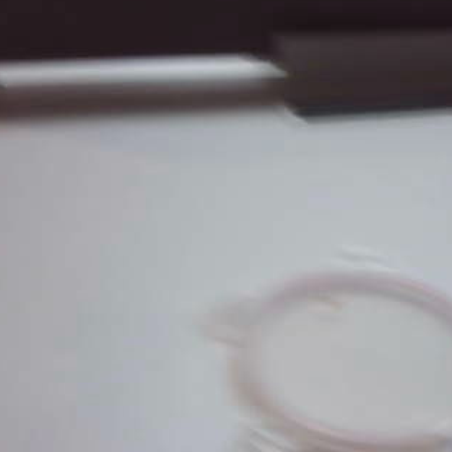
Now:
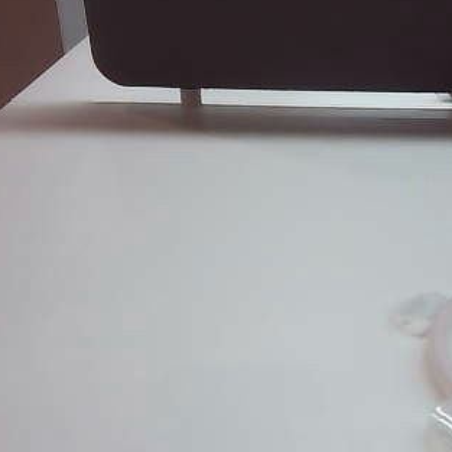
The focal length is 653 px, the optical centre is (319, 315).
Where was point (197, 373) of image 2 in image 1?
[1, 419]
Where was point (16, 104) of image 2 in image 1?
out of view
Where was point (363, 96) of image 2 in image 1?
[169, 63]
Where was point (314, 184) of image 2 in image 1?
[119, 177]
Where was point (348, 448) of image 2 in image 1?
out of view
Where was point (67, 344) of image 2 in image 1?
out of view
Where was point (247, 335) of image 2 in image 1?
[54, 368]
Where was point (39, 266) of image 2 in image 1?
out of view
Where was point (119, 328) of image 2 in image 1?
out of view
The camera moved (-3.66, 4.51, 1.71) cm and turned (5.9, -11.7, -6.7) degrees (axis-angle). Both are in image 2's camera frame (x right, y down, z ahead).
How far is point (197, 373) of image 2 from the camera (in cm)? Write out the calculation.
Same point in image 1: (1, 419)
Lens distortion: small
Without the rotation = (1, 419) rotated by (-5.9, 11.7, 6.7) degrees = (136, 450)
Parallax in y = 450 - 373 = 77 px
Pixels from centre = 450 - 315 = 135 px
Depth = (focal length * move down - pixels from centre * move ahead) / parallax = (653 * 4.51 - 135 * 1.71) / 77 = (2945.03 - 230.85) / 77 = 2714.18 / 77 = 35.2 cm
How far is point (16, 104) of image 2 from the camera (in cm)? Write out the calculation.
Same point in image 1: out of view, so can't triangulate
Depth: about 74.2 cm
